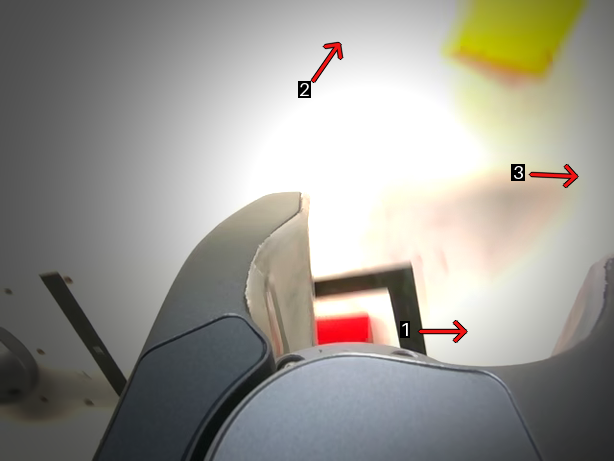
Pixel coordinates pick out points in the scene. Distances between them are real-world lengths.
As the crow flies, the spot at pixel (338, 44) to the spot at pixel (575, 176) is 149 mm.
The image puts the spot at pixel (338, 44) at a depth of 196 mm.
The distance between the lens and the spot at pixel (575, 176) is 206 mm.
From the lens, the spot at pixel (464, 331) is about 263 mm away.
